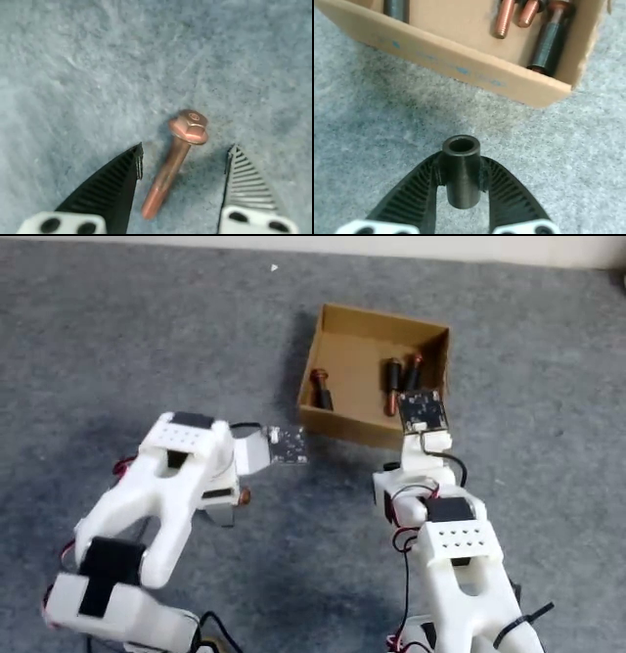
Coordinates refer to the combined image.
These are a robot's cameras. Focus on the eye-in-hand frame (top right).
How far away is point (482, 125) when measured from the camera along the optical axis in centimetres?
16.2

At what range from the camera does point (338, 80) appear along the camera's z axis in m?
0.163

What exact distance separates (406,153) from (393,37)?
79 mm

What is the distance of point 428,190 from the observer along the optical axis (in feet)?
0.315

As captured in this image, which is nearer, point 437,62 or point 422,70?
point 437,62

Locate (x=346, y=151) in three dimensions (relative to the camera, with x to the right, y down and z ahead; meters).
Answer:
(-0.092, 0.024, 0.157)

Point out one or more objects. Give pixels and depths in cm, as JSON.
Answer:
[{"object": "cardboard box", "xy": [460, 68], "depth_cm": 13.7}, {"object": "black cylindrical sleeve", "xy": [462, 175], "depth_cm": 11.0}]

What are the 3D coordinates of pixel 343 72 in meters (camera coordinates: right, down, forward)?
(-0.099, -0.033, 0.164)

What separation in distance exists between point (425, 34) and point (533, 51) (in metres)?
0.081

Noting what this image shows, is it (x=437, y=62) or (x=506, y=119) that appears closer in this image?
(x=437, y=62)

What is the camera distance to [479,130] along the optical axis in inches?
6.34

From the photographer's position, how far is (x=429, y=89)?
0.164m

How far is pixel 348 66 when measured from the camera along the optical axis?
165 millimetres

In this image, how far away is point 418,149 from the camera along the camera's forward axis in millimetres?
158

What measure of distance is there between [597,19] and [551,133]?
0.078 metres

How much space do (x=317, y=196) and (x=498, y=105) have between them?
143 millimetres

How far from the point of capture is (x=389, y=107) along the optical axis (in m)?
0.162
